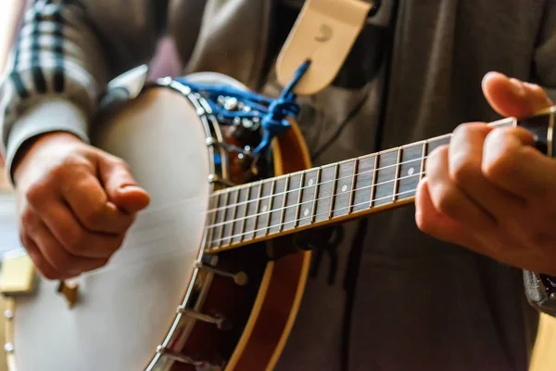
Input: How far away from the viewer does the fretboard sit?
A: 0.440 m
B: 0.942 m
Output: B
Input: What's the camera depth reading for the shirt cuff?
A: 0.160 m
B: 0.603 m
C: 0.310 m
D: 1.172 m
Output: D
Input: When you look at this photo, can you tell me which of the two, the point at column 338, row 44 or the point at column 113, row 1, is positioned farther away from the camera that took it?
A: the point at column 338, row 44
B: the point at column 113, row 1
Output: B
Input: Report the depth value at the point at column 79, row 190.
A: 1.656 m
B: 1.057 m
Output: B
